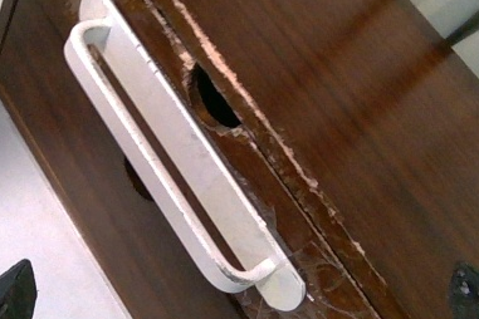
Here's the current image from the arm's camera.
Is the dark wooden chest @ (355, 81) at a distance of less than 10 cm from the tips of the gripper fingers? no
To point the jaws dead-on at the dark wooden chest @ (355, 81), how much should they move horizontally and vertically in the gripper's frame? 9.1 cm to the right / 4.0 cm down
